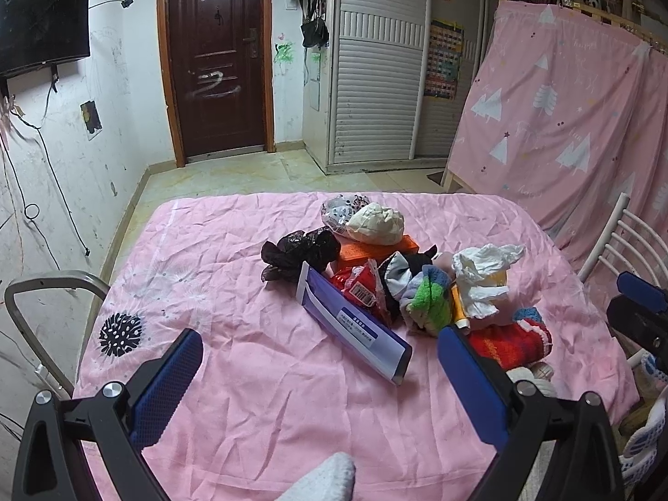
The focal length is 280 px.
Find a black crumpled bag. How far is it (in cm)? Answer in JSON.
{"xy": [298, 254], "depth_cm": 25.6}
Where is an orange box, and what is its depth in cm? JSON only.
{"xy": [375, 250], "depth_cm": 27.8}
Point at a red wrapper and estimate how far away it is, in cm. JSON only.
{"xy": [357, 287], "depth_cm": 20.3}
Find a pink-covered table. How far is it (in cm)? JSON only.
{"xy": [233, 397], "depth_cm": 17.6}
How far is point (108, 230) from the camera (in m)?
1.297
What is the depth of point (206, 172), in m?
2.122
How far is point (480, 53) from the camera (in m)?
1.667
